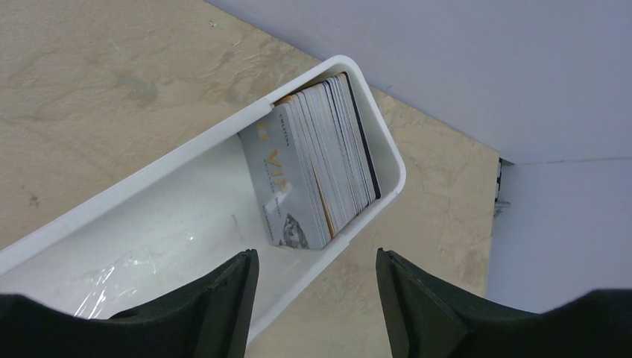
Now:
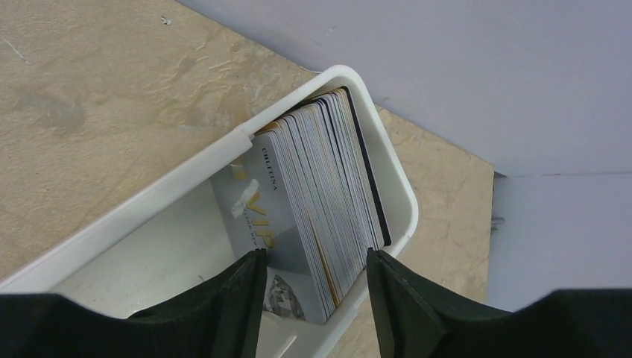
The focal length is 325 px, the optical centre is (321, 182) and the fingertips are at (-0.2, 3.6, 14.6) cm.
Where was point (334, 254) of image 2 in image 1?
[332, 198]
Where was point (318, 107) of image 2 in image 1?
[323, 86]
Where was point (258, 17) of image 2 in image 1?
[281, 20]
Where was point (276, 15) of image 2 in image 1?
[294, 18]
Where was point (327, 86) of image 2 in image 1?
[330, 71]
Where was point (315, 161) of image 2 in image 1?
[319, 127]
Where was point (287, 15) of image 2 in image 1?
[303, 18]
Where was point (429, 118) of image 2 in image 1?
[430, 104]
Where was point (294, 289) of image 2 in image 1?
[300, 224]
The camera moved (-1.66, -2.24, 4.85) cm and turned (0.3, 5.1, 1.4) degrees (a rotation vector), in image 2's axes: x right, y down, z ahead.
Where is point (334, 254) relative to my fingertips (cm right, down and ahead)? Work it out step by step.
In image 1: (332, 198)
Lens distortion: small
Corrected for the turn = (332, 198) rotated by (-0.3, -5.1, -1.4) degrees = (303, 200)
Disparity in y = 200 - 254 = -54 px
Pixels from centre = 200 - 182 = 18 px
Depth = (focal length × move down - pixels from centre × move ahead) / disparity = (325 × (-2.24) - 18 × 4.85) / (-54) = (-728 - 87.3) / (-54) = -815.3 / (-54) = 15.1 cm
Right of the camera = (x - centre x) × depth / focal length = (334 - 321) × 15.1 / 325 = 0.6 cm
Down from the camera = (y - centre y) × depth / focal length = (254 - 182) × 15.1 / 325 = 3.3 cm
From the fingertips = (right, down, depth) - fingertips = (0.6, 3.3, 15.1) - (-0.2, 3.6, 14.6) = (0.8, -0.3, 0.5) cm
Would the fingertips close on that exact spot? maybe
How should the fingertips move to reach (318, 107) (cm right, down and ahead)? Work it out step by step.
In image 1: (323, 86)
Lens distortion: small
Corrected for the turn = (323, 86) rotated by (-0.3, -5.1, -1.4) degrees = (292, 88)
Disparity in x = 292 - 318 = -26 px
Pixels from centre = 292 - 321 = -29 px
Depth = (focal length × move right - pixels from centre × move ahead) / disparity = (325 × (-1.66) - (-29) × 4.85) / (-26) = (-539.5 - (-140.65)) / (-26) = -398.85 / (-26) = 15.3 cm
Right of the camera = (x - centre x) × depth / focal length = (318 - 321) × 15.3 / 325 = -0.1 cm
Down from the camera = (y - centre y) × depth / focal length = (107 - 182) × 15.3 / 325 = -3.5 cm
From the fingertips = (right, down, depth) - fingertips = (-0.1, -3.5, 15.3) - (-0.2, 3.6, 14.6) = (0.1, -7.1, 0.7) cm
Would the fingertips close on that exact spot? no
